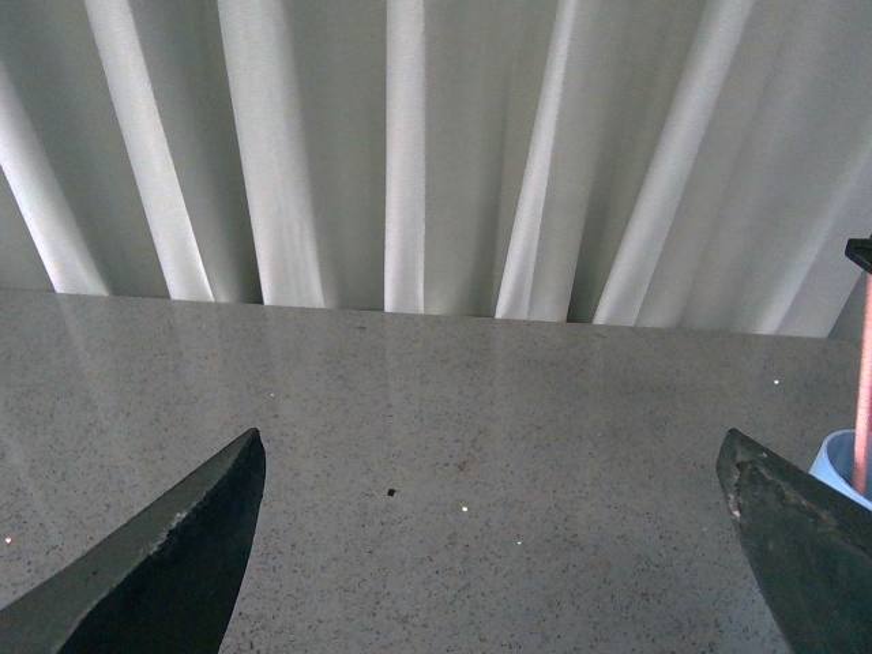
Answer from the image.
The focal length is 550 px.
the blue cup depth value ... 324mm
L/R of the blue cup w.r.t. gripper ... Right
the blue cup vert. offset from the tool axis, wrist cam ... Down 162mm
